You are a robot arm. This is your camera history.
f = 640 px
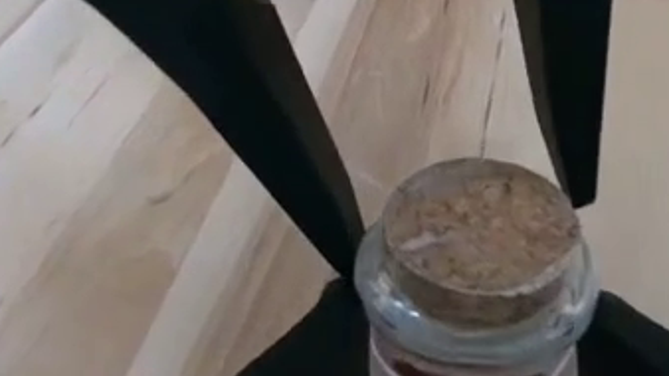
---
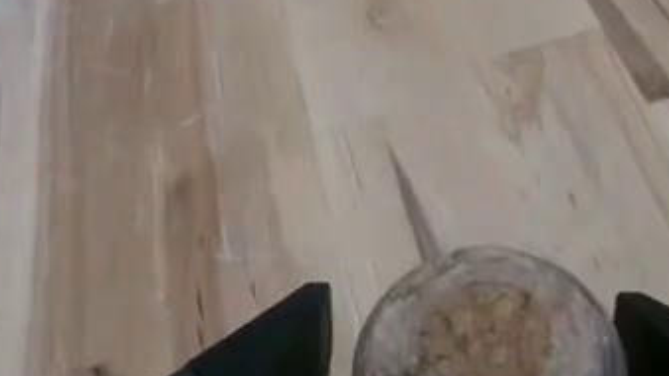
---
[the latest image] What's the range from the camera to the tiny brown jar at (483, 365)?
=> 8.8cm
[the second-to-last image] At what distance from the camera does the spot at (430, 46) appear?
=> 23.2cm
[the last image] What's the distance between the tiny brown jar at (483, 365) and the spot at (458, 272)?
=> 1.5cm
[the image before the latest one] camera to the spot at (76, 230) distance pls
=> 20.5cm
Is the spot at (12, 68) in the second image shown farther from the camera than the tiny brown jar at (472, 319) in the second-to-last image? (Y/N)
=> Y
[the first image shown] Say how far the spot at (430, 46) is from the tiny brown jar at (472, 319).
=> 16.1cm
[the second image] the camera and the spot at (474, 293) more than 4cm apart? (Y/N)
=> Y
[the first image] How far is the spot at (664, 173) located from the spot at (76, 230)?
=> 17.4cm
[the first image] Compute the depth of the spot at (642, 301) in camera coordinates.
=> 14.6cm
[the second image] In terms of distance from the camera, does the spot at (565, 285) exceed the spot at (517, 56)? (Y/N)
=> N
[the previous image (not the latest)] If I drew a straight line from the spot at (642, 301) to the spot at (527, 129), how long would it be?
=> 6.7cm
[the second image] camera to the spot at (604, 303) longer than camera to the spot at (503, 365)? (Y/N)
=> Y
